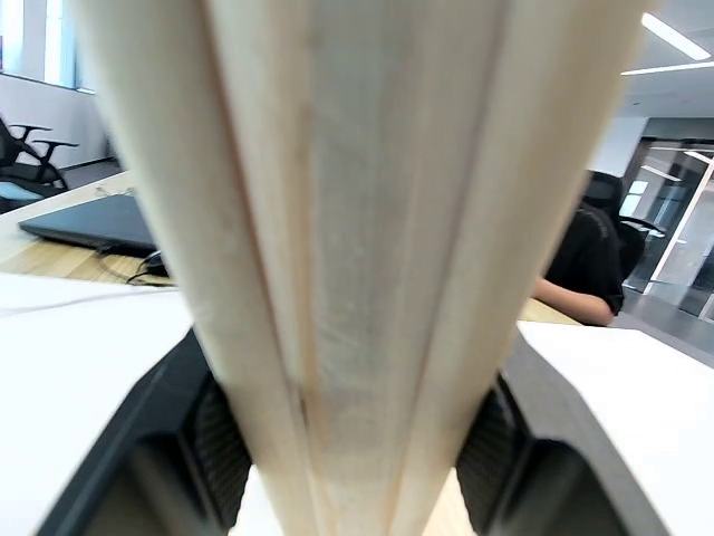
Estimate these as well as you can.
Q: Please tell me the depth of point (85, 236) as seen from the camera. I need it in metres. No need to be exact. Number only.
A: 0.53
Q: Could you estimate how far point (135, 293) is from the camera? I need it in metres. No need to be exact. Number only.
A: 0.43
Q: hey which is further back, point (579, 314) or point (283, 132)
A: point (579, 314)
